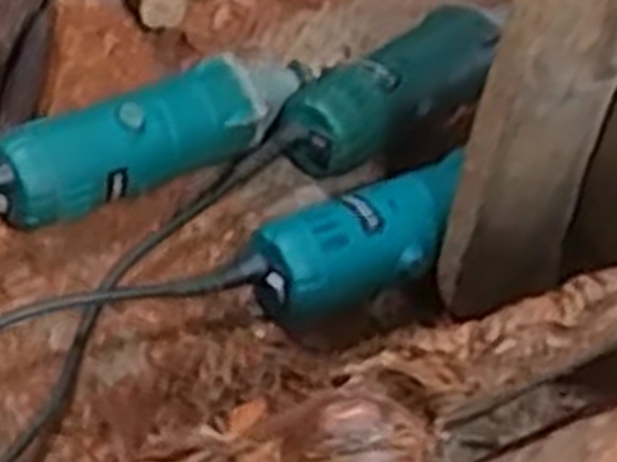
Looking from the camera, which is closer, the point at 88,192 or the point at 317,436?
the point at 317,436

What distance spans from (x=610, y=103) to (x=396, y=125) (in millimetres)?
154

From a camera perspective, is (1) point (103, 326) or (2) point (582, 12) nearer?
(2) point (582, 12)

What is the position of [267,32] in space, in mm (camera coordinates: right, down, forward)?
(-26, -122, 771)

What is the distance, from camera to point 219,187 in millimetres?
664

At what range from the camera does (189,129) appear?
26.02 inches

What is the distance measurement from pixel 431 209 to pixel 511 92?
0.346 feet

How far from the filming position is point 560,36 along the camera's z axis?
50.6 cm

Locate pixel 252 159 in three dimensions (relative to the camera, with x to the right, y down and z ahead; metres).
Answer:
(-0.030, -0.039, 0.673)

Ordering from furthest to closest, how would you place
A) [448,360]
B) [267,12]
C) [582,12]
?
[267,12], [582,12], [448,360]

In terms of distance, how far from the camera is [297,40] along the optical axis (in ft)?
2.56

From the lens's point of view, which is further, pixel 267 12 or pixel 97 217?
pixel 267 12

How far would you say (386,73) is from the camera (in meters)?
0.69

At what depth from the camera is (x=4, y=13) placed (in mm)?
675

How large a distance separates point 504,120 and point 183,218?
189 millimetres

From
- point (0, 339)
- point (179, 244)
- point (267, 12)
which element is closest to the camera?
point (0, 339)

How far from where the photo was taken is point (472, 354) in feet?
1.00

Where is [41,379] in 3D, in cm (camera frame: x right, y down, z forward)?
(-12.7, 7.1, 58.4)

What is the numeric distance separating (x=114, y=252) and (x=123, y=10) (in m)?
0.18

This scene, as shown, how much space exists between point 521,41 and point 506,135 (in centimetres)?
5.0

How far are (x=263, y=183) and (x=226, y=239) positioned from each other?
0.04 metres

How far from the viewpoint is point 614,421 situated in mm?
297

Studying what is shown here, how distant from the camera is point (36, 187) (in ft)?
1.98
